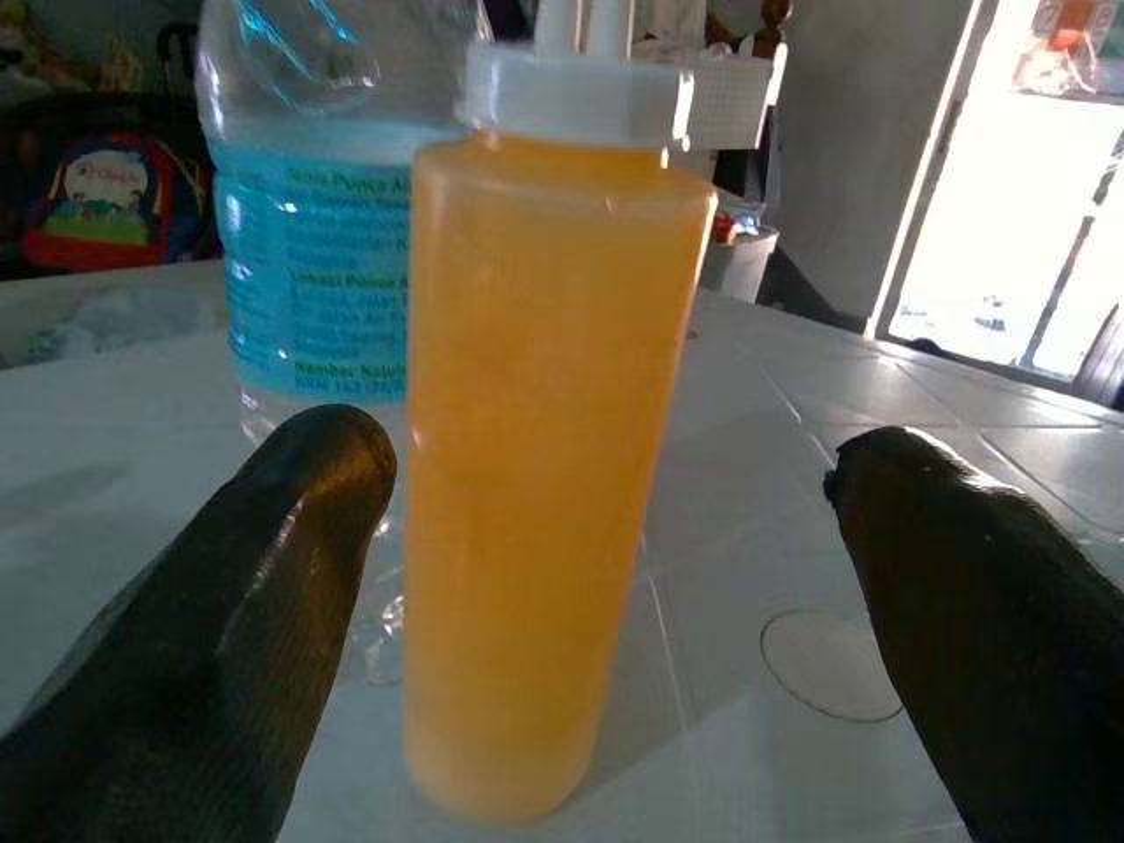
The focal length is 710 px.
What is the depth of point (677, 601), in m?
0.236
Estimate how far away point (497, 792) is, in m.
0.154
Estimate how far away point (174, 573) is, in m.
0.062
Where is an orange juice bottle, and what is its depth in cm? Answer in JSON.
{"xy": [555, 236], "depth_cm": 10.1}
